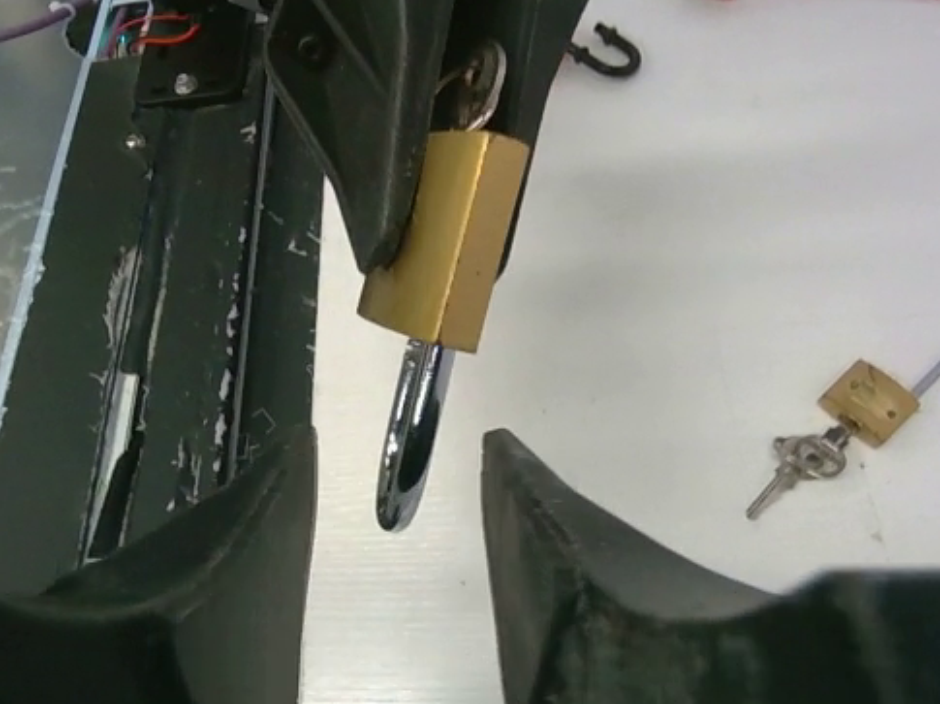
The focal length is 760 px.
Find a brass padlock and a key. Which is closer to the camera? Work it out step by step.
Brass padlock: at (431, 295), depth ≈ 13.9 cm
Key: at (807, 456), depth ≈ 31.6 cm
Depths: 13.9 < 31.6
Closer to the camera: brass padlock
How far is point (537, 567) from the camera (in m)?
0.09
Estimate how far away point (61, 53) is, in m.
0.52
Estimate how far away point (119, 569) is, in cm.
8.0
